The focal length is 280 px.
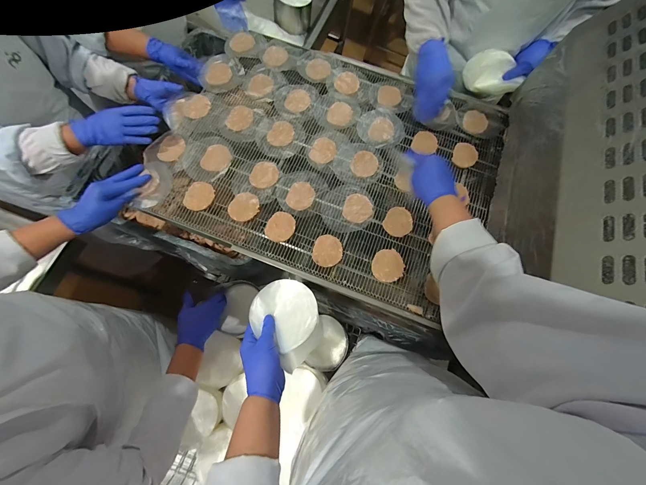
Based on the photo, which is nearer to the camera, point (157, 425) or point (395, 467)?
point (395, 467)

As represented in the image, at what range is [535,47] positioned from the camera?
29.02 inches

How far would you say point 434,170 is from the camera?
49.1 cm

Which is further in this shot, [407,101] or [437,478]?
[407,101]

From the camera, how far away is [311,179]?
0.67 metres

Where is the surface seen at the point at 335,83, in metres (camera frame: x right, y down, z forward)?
(0.033, -0.430, 0.748)

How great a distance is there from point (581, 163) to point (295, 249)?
1.694 feet

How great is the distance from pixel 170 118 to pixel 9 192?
1.720 ft

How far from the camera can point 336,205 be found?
2.133 ft

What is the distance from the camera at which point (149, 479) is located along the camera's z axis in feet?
1.41

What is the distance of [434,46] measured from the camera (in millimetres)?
658

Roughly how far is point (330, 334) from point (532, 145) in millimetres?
616

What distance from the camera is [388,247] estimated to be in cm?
62.3

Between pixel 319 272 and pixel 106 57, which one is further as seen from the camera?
pixel 106 57

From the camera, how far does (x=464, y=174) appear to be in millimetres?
691

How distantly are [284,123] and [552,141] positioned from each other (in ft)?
1.84

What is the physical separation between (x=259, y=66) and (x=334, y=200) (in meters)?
0.44

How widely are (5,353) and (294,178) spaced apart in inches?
21.27

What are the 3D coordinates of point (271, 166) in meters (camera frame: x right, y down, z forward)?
(-0.124, -0.184, 0.665)

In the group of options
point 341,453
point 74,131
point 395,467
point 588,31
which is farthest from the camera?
point 74,131

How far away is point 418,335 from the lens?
2.430ft

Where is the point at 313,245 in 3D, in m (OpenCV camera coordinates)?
(-0.021, 0.008, 0.613)

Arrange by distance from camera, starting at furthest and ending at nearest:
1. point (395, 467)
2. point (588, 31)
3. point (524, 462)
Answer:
point (588, 31)
point (395, 467)
point (524, 462)
